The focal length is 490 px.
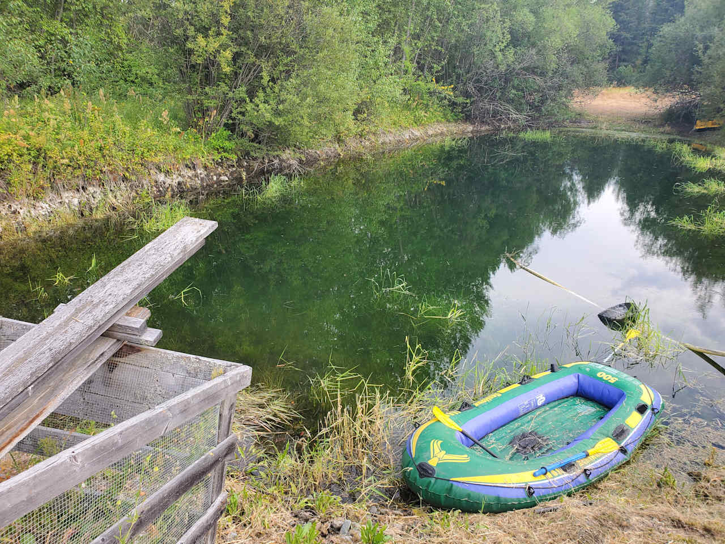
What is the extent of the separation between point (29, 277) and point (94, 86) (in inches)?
316

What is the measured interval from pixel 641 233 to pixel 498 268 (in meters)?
5.05

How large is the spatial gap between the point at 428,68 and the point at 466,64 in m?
2.22

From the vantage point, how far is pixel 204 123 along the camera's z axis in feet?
42.9

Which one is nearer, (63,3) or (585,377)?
(585,377)

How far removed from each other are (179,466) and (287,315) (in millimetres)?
4532

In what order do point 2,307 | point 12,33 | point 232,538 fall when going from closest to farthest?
point 232,538 < point 2,307 < point 12,33

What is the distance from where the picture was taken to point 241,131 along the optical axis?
46.0 feet

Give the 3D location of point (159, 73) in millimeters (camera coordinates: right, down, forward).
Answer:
(-5326, -5207, 12727)

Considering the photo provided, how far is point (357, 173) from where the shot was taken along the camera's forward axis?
630 inches

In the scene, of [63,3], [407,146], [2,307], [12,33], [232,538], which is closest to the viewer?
[232,538]

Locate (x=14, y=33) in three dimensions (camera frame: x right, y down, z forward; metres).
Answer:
(-7.27, -4.97, 10.13)

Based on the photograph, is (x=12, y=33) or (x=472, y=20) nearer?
(x=12, y=33)

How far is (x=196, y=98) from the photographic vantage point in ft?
41.5

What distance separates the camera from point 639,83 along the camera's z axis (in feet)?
113

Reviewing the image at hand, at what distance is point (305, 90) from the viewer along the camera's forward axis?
43.8 ft

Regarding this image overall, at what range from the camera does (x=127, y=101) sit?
40.9 feet

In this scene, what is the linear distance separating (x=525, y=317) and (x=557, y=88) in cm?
2893

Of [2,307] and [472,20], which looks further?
[472,20]

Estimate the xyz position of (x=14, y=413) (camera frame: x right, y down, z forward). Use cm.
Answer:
(-146, 59, 203)

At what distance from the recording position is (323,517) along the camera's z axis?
3320 mm

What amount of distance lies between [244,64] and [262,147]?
7.32 ft

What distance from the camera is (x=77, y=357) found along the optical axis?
233cm
